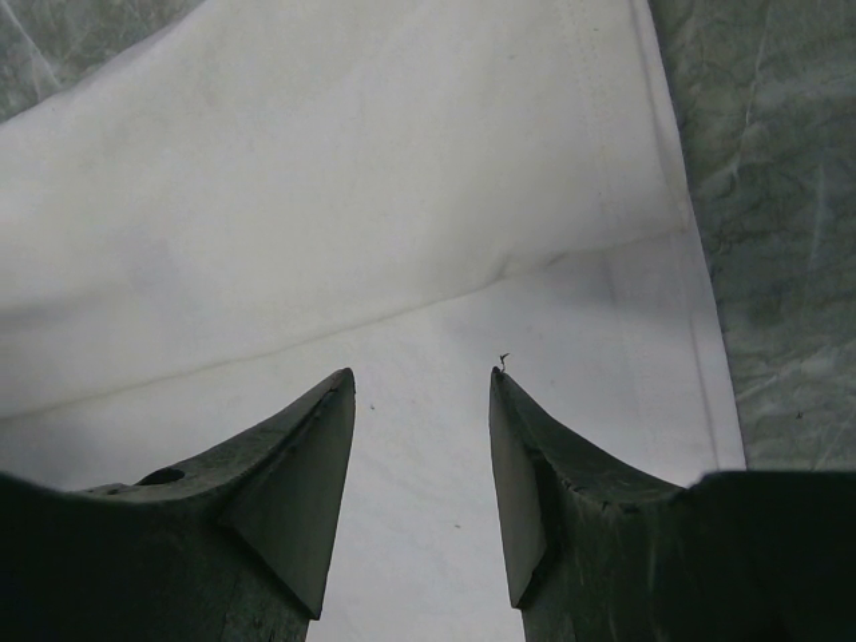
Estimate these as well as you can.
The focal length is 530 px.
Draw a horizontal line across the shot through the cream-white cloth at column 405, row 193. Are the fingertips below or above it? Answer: The fingertips appear below the cream-white cloth at column 405, row 193 in the shot.
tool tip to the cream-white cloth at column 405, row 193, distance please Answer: Around 6.7 centimetres, I'd say.
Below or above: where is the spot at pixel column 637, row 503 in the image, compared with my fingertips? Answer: In the image, the spot at pixel column 637, row 503 is below the fingertips.
